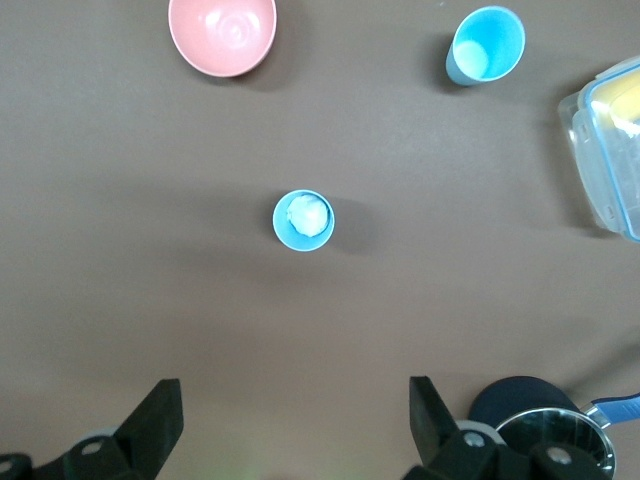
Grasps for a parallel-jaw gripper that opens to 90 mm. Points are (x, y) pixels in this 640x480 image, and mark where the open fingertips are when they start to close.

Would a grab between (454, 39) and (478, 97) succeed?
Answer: No

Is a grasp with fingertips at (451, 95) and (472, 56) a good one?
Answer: Yes

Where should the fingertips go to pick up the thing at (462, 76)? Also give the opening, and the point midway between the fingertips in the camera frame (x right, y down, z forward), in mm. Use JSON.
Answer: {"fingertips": [[452, 83], [468, 65]], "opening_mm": 28, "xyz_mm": [171, -207, 476]}

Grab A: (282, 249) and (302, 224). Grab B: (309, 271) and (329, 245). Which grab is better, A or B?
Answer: A

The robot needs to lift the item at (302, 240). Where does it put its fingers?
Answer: [[283, 246], [298, 228]]

